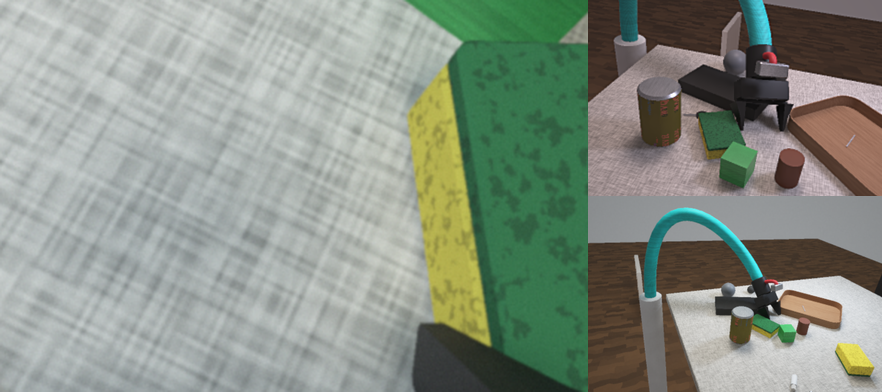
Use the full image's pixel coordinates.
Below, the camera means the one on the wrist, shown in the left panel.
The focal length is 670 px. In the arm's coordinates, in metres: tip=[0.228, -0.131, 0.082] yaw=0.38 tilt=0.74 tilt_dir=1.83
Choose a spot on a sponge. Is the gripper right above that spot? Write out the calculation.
Sponge: pixel (547, 209)
Where the gripper would land if lowered straight down: (172, 361)
Gap right in the image ≈ 0.061 m
Gap up in the image ≈ 0.022 m
Image right, in the arm's axes = (cos(yaw), sin(yaw)) = (cos(0.38), sin(0.38)) = (0.929, 0.371)
Image up, in the arm's axes = (-sin(yaw), cos(yaw)) = (-0.371, 0.929)
Move = gap right × image right + gap up × image up = 0.061 × (0.929, 0.371) + 0.022 × (-0.371, 0.929) = (0.049, 0.043) m
New position = tip + move = (0.228, -0.131) + (0.049, 0.043) = (0.277, -0.088) m
Distance to move = √(0.049² + 0.043²) = 0.065 m
Lined up (within 0.02 m)? 0.065 ≥ 0.02, so no
